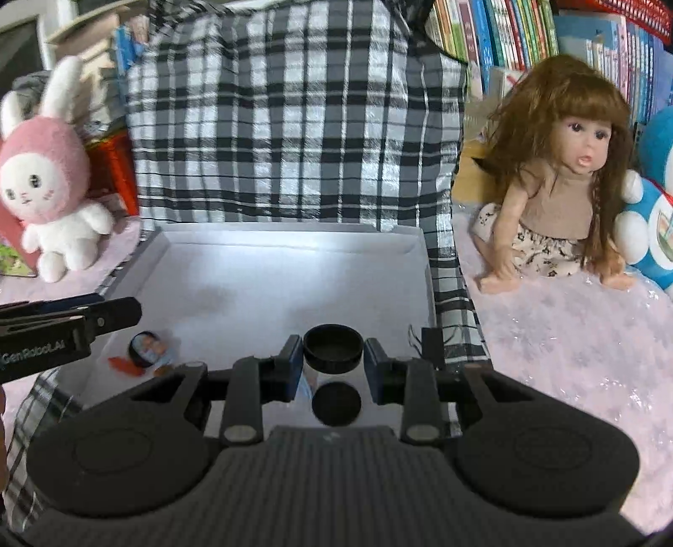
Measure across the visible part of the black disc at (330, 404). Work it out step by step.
Real span ~ 3.4 cm
Edges: (311, 404), (361, 404)
Apparent span = 361 - 311 = 50 px
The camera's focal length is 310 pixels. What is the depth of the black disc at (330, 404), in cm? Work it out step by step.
Depth = focal length * real span / apparent span = 310 * 3.4 / 50 = 21.1 cm
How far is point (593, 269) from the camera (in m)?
0.27
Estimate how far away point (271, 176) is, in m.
0.33
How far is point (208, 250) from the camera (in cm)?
33.8
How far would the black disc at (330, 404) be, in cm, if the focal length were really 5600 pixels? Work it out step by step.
Depth = focal length * real span / apparent span = 5600 * 3.4 / 50 = 380.8 cm
